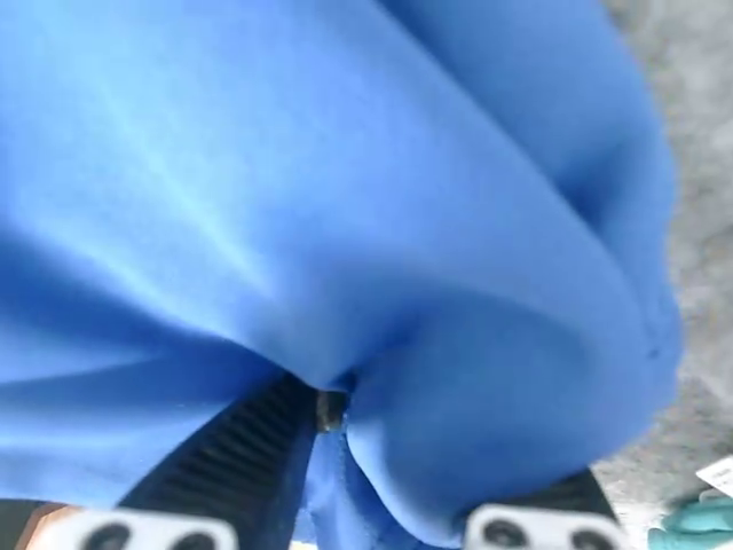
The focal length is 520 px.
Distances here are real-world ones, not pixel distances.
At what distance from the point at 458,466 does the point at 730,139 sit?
64 mm

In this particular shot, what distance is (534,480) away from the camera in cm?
8.9

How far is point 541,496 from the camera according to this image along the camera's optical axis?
82 mm

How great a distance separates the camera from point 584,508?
0.263 feet

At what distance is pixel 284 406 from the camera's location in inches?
4.21

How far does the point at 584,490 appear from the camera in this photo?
0.276 feet

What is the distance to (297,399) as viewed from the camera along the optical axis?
11.0 centimetres

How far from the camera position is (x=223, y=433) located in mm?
95

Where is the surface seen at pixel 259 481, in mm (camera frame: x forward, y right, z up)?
(88, -17, -36)

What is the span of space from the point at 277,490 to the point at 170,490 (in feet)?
0.06

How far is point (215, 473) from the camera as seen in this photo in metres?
0.09

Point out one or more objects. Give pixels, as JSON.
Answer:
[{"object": "blue shirt", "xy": [345, 206]}]

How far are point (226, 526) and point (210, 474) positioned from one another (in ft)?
0.04

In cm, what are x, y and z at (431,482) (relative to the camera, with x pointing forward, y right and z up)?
(9.0, 1.2, -3.7)
